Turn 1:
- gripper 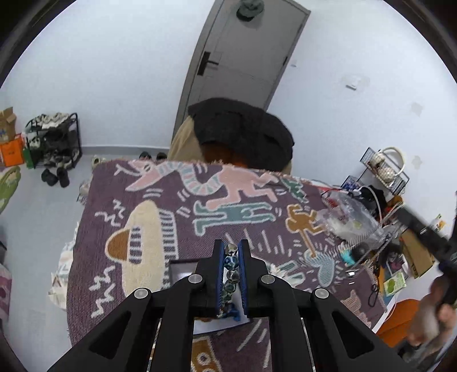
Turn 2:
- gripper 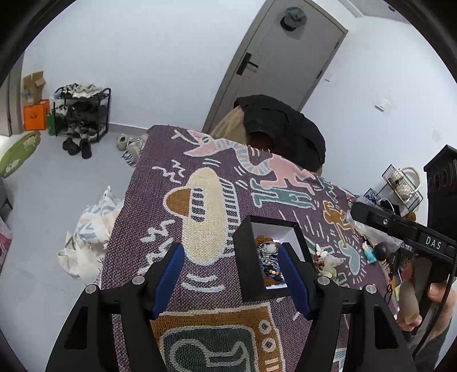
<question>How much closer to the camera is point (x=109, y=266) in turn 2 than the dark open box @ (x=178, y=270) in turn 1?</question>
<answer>8.5 cm</answer>
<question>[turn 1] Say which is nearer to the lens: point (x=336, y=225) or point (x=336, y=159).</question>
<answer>point (x=336, y=225)</answer>
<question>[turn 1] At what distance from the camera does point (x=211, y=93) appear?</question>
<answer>140.6 cm</answer>
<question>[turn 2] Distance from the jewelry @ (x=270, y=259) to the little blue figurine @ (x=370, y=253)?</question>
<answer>43.0 cm</answer>
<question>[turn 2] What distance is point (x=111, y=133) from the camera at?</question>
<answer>144.5 cm</answer>
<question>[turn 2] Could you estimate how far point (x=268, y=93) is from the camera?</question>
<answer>147.9 cm</answer>
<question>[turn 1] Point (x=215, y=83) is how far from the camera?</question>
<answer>134.5 cm</answer>
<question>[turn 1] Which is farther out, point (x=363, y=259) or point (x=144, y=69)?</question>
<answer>point (x=144, y=69)</answer>
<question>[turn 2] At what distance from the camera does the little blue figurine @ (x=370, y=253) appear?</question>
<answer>41.3 cm</answer>
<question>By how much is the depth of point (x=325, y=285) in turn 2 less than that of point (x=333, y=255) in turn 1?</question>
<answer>36.2 cm</answer>
